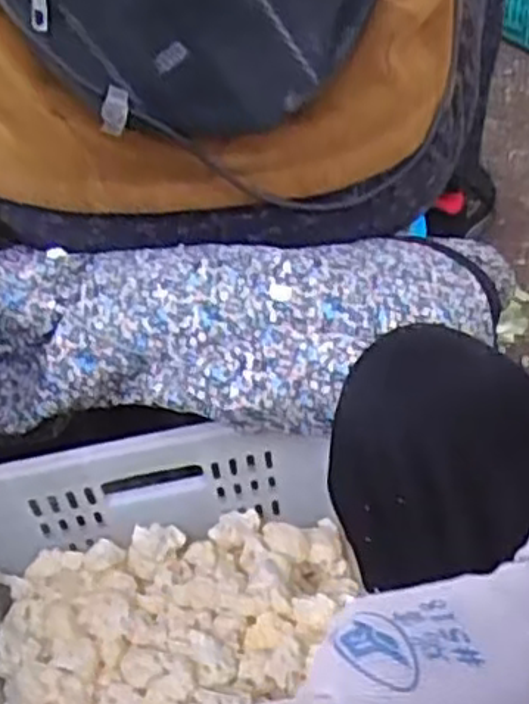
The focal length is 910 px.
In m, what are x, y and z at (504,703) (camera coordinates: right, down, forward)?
(0.065, 0.095, 0.234)

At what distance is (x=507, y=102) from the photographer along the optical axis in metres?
1.64

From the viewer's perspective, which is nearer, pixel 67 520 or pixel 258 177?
pixel 258 177

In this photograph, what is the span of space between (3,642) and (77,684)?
0.254 feet

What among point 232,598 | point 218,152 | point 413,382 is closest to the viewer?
point 413,382

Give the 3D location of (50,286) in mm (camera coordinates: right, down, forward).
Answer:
(-170, -50, 756)

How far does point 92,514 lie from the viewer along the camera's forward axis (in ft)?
2.65

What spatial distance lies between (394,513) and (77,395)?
30.4 cm

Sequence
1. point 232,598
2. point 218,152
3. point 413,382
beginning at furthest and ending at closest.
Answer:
point 232,598
point 218,152
point 413,382

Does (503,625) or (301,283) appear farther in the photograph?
(301,283)

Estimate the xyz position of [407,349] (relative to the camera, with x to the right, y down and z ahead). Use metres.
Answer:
(0.081, -0.001, 0.520)

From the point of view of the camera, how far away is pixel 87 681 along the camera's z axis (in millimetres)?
726

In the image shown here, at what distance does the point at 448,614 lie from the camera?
0.26 metres

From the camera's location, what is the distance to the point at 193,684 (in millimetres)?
675

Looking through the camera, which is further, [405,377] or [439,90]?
[439,90]

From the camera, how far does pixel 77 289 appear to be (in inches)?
28.96

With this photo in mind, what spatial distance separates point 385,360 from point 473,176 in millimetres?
917

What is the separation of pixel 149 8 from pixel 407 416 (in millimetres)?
318

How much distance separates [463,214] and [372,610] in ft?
3.51

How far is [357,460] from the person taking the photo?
1.711 ft

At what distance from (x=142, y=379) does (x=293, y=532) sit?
0.20 metres

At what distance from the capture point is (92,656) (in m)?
0.74

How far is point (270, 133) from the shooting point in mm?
678
